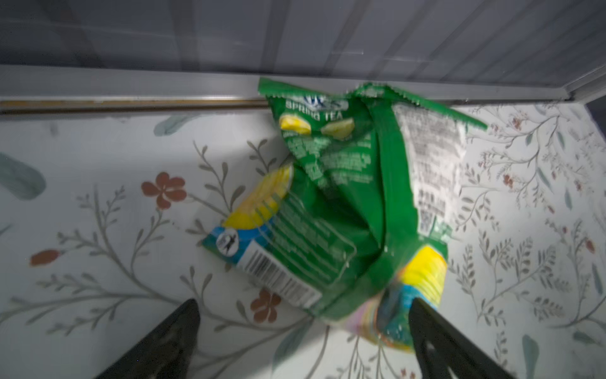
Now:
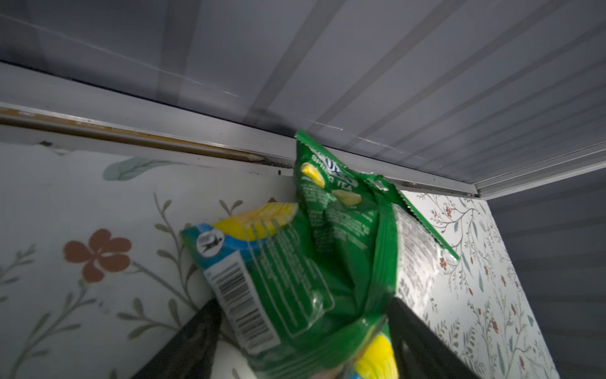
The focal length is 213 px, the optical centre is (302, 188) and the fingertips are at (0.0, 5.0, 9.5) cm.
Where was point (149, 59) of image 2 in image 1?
[165, 30]
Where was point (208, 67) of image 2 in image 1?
[213, 22]
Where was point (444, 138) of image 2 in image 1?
[500, 29]
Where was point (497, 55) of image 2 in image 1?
out of view
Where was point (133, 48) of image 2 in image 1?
[151, 23]
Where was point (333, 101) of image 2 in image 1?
[341, 25]
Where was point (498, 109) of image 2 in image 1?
out of view
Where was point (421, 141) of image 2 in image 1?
[468, 42]
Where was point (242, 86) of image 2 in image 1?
[248, 34]
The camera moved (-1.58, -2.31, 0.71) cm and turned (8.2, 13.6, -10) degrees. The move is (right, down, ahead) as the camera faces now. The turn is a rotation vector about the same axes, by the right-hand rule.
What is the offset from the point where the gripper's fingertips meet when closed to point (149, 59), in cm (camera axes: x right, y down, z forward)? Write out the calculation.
Same point in image 1: (165, 30)
Lens distortion: small
Corrected for the turn = (165, 30) rotated by (-8.2, -13.6, 10) degrees = (133, 24)
Shift in y = 24 - 59 = -35 px
Pixels from centre = 24 - 188 = -164 px
Depth = (focal length · move down - pixels from centre · move ahead) / shift = (213 · (-2.31) - (-164) · 0.71) / (-35) = (-492.03 - (-116.44)) / (-35) = -375.59 / (-35) = 10.7 cm
Right of the camera ≈ -7.7 cm
Down from the camera ≈ -6.1 cm
From the fingertips = (right, down, depth) - fingertips = (-7.7, -6.1, 10.7) - (0.0, 5.0, 9.5) = (-7.7, -11.1, 1.2) cm
Between the fingers? no
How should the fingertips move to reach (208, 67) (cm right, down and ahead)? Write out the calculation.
Same point in image 1: (213, 22)
Lens distortion: small
Corrected for the turn = (213, 22) rotated by (-8.2, -13.6, 10) degrees = (190, 34)
Shift in y = 34 - 67 = -33 px
Pixels from centre = 34 - 188 = -154 px
Depth = (focal length · move down - pixels from centre · move ahead) / shift = (213 · (-2.31) - (-154) · 0.71) / (-33) = (-492.03 - (-109.34)) / (-33) = -382.69 / (-33) = 11.6 cm
Right of the camera ≈ -5.2 cm
Down from the camera ≈ -6.2 cm
From the fingertips = (right, down, depth) - fingertips = (-5.2, -6.2, 11.6) - (0.0, 5.0, 9.5) = (-5.2, -11.2, 2.1) cm
Between the fingers? no
